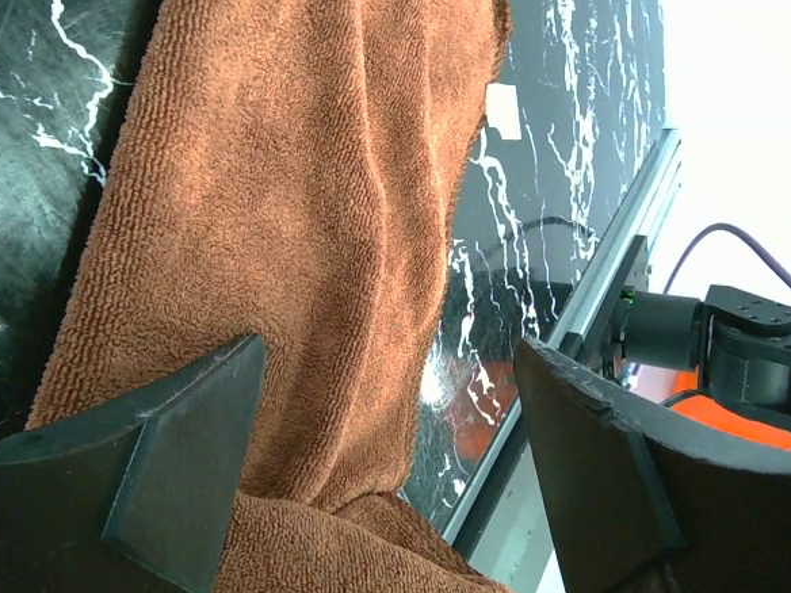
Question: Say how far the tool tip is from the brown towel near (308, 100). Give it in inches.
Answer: 3.0 in

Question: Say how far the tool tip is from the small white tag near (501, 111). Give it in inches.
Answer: 6.6 in

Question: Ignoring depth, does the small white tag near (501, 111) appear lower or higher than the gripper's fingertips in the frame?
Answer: higher

